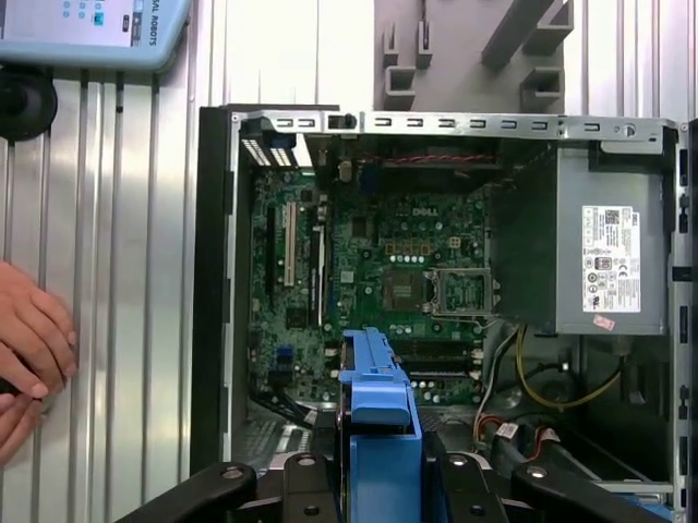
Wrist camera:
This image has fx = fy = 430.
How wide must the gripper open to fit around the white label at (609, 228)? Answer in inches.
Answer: Maybe 1.6 inches.
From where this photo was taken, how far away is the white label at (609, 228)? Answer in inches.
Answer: Around 12.4 inches.
